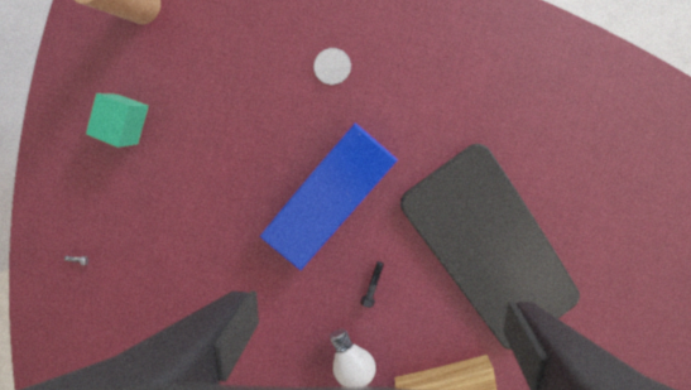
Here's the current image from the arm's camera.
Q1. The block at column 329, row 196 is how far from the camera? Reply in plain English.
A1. The z-distance from the camera to the block at column 329, row 196 is 302 millimetres.

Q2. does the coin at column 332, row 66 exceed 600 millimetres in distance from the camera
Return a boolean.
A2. False

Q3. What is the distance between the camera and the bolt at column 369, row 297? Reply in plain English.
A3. Measured from the camera, the bolt at column 369, row 297 is 327 millimetres away.

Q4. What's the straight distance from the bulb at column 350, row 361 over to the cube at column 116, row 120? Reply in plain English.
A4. Measured point to point, the bulb at column 350, row 361 and the cube at column 116, row 120 are 239 millimetres apart.

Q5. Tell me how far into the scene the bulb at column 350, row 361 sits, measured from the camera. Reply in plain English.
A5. Relative to the camera, the bulb at column 350, row 361 sits at a depth of 317 millimetres.

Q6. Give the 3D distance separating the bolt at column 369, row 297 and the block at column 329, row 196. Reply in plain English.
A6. Straight-line distance, the bolt at column 369, row 297 to the block at column 329, row 196: 83 millimetres.

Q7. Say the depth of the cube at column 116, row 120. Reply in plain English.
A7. Measured from the camera, the cube at column 116, row 120 is 293 millimetres away.

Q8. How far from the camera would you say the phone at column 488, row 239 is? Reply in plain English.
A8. Seen from the camera, the phone at column 488, row 239 lies at a depth of 314 millimetres.

